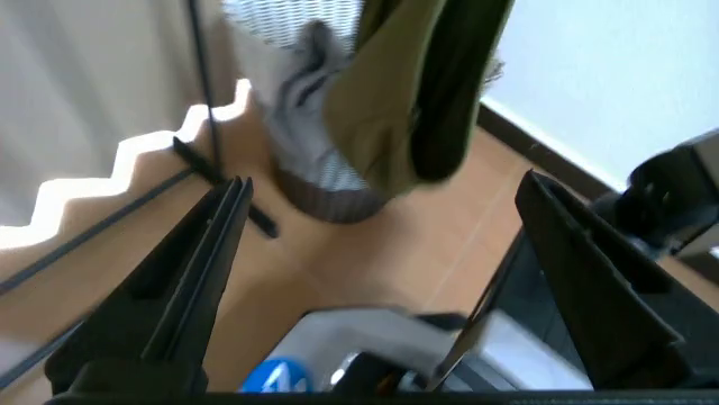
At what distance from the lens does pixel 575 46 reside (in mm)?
1043

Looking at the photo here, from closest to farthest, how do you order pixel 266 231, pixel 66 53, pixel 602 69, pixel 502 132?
pixel 66 53 → pixel 266 231 → pixel 602 69 → pixel 502 132

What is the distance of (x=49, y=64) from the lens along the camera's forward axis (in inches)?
25.23

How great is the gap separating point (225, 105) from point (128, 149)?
0.28 metres

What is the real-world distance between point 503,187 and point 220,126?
877mm

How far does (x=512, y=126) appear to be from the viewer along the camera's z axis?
1255mm

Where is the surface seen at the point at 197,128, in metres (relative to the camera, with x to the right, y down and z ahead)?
(-0.443, -0.196, 1.047)

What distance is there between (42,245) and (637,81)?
1.53 metres

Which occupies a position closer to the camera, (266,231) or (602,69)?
(266,231)

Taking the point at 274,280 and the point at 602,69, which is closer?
the point at 274,280

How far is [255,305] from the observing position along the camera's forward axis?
32.01 inches

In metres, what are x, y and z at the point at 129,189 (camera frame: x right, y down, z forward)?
(-0.548, -0.021, 0.903)

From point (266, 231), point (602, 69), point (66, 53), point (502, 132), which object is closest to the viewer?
point (66, 53)

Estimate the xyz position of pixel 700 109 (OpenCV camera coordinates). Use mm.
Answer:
(915, -232, 974)

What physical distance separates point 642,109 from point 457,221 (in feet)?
2.02

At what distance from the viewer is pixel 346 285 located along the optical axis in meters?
0.88

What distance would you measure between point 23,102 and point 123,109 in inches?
8.47

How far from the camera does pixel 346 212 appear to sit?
0.92 m

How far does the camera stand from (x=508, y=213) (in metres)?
1.12

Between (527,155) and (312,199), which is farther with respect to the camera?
(527,155)

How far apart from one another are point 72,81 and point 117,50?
10.9 cm

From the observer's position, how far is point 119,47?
2.481 feet

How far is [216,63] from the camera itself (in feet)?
3.17
